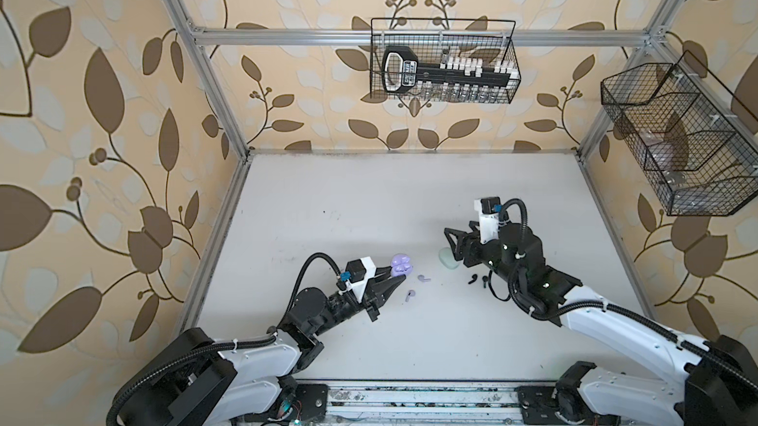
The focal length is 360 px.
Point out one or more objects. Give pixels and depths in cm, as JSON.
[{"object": "black tool in basket", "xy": [402, 72], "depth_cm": 85.4}]
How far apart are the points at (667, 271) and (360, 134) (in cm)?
94.2
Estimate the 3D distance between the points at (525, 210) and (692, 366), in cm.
27.4
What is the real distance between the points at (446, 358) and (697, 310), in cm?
57.6
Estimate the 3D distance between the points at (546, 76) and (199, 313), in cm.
114.0
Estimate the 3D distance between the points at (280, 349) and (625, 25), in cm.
109.5
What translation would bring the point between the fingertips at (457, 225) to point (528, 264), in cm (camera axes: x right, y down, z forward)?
7.9, 4.4, -21.1
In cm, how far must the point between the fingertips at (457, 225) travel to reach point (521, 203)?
23.7
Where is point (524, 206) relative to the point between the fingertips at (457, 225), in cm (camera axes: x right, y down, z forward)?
6.6, -5.5, -22.7
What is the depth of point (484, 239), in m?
0.72
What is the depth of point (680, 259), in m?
0.85
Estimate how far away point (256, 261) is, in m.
0.98
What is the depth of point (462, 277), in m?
0.94
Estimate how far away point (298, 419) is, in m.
0.72
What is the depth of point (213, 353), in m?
0.48
